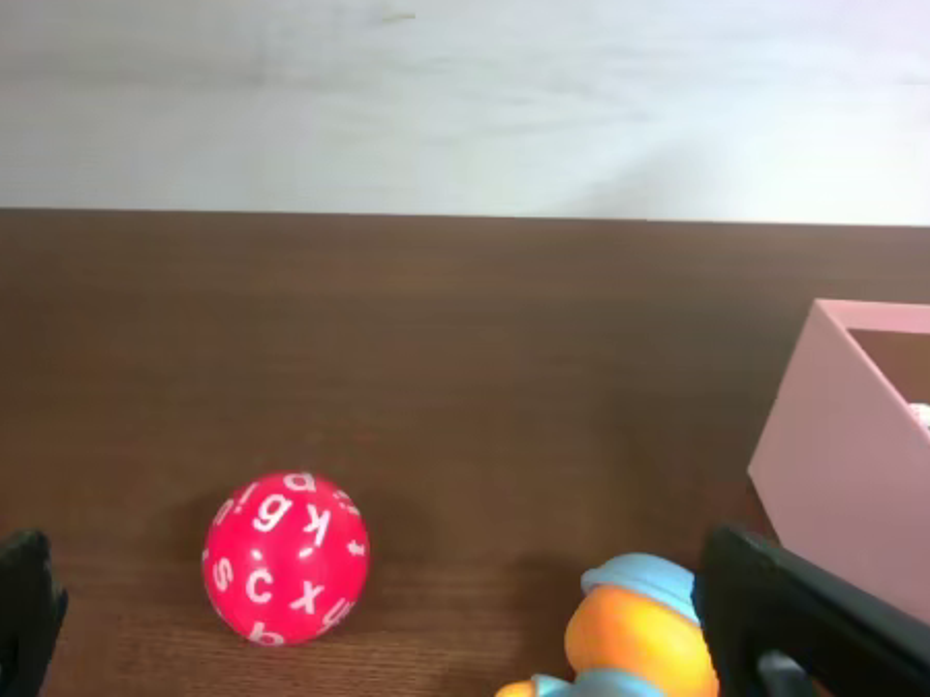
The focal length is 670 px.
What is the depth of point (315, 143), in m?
0.599
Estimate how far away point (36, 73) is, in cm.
58.7
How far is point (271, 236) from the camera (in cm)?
58.8
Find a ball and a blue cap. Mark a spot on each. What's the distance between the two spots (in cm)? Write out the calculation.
Ball: pixel (288, 538), depth ≈ 23.9 cm
Blue cap: pixel (637, 571), depth ≈ 23.6 cm
Gap across the image ≈ 12.4 cm
Depth gap = 23.9 − 23.6 = 0.3 cm
Straight-line distance = √(gap across the image² + depth gap²) = √(12.4² + 0.3²) = 12.4 cm
